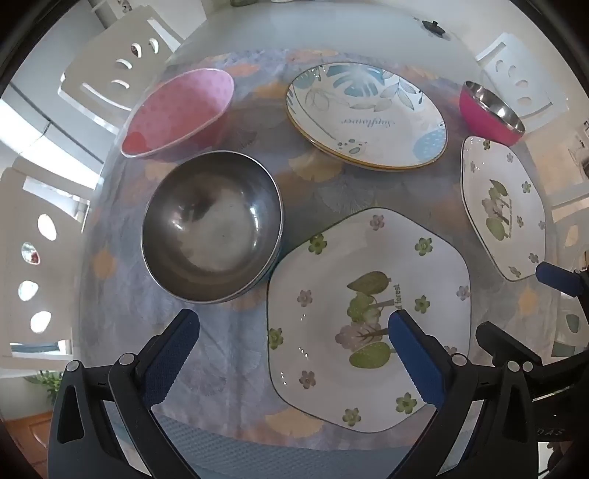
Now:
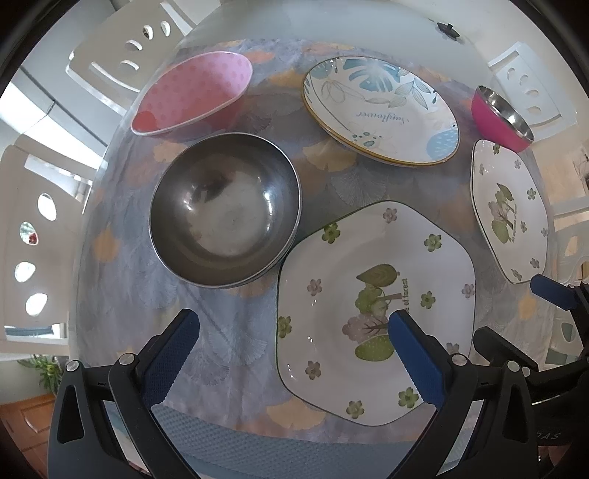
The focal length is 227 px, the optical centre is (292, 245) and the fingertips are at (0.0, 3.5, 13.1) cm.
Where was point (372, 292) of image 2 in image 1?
[363, 300]
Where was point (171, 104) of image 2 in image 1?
[160, 124]
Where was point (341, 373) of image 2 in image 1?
[337, 380]
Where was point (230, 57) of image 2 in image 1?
[214, 73]
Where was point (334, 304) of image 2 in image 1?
[325, 314]
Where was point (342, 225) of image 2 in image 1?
[328, 235]
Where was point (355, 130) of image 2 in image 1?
[340, 137]
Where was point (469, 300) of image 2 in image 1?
[464, 302]
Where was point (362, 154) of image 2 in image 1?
[347, 163]
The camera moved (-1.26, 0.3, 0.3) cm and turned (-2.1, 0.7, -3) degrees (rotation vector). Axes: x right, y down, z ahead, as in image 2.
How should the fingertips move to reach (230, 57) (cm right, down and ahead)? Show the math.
Same point in image 1: (214, 73)
Lens distortion: too large to triangulate
Depth by eye ~ 17.7 cm
Right of the camera ~ -6.7 cm
Down from the camera ~ -20.6 cm
Offset = (right, down, depth) - fingertips = (-6.7, -20.6, 17.7) - (0.0, 3.5, 13.1) = (-6.7, -24.1, 4.6) cm
Would closing now pinch that exact spot? no
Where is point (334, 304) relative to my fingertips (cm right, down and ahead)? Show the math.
Same point in image 1: (325, 314)
Lens distortion: small
Without the rotation = (325, 314) rotated by (2.1, -0.7, 3) degrees = (318, 306)
Disparity in x = 318 - 334 = -16 px
Pixels from centre = 318 - 292 = 26 px
Depth = (focal length * move right - pixels from centre * move ahead) / disparity = (227 * (-1.26) - 26 * 0.3) / (-16) = (-286.02 - 7.8) / (-16) = -293.82 / (-16) = 18.4 cm
Right of the camera ~ 3.5 cm
Down from the camera ~ 4.9 cm
Offset = (right, down, depth) - fingertips = (3.5, 4.9, 18.4) - (0.0, 3.5, 13.1) = (3.5, 1.4, 5.3) cm
Would closing now pinch that exact spot? no
